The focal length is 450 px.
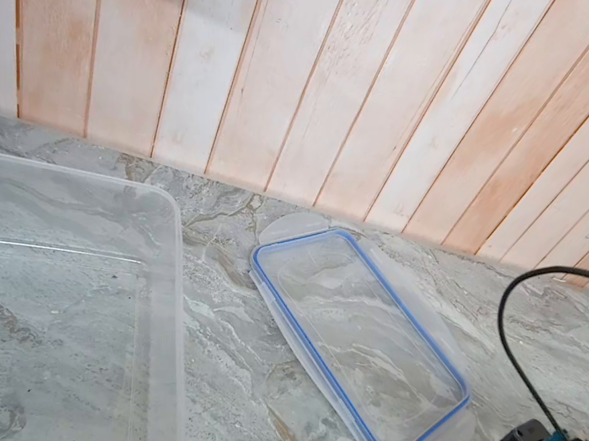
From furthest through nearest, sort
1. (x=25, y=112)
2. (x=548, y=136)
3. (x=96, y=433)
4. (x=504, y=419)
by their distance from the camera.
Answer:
(x=548, y=136)
(x=25, y=112)
(x=504, y=419)
(x=96, y=433)

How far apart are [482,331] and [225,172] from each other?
35.9cm

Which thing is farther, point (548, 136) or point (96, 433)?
point (548, 136)

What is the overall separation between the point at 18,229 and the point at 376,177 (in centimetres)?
39.8

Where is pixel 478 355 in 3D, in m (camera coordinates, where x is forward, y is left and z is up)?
(0.492, -0.210, -0.145)

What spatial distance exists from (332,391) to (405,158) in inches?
12.18

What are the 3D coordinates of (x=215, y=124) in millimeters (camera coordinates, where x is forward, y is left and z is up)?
(525, 88, 98)

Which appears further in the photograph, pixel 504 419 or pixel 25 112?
pixel 25 112

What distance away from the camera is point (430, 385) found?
16.99 inches

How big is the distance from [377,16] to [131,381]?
1.297 feet

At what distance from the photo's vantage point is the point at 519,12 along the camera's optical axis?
19.21 inches

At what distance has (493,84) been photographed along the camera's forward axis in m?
0.532

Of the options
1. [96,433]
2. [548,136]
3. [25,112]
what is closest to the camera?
[96,433]

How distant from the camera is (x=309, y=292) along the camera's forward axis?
45.9cm

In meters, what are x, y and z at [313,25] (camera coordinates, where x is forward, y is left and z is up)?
(0.476, -0.020, 0.181)

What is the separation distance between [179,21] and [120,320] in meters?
0.272

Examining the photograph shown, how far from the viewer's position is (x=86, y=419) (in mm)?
294

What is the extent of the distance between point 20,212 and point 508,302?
565 mm

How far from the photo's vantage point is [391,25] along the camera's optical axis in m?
0.484

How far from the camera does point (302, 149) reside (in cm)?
55.7

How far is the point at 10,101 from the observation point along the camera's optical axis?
1.567ft

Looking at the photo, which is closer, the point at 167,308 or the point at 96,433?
the point at 96,433

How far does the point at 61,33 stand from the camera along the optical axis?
447mm
